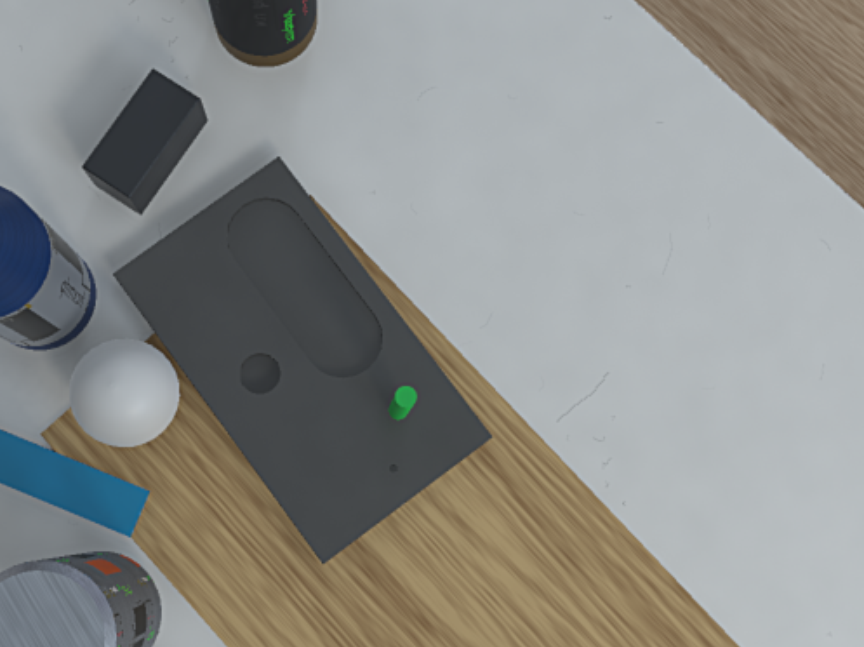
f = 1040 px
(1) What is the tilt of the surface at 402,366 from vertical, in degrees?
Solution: 90°
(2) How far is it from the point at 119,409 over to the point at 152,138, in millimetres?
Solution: 151mm
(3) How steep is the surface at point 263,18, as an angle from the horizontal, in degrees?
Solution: 90°
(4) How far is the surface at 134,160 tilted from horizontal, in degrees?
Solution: 0°
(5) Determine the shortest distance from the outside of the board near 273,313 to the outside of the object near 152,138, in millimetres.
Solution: 21mm
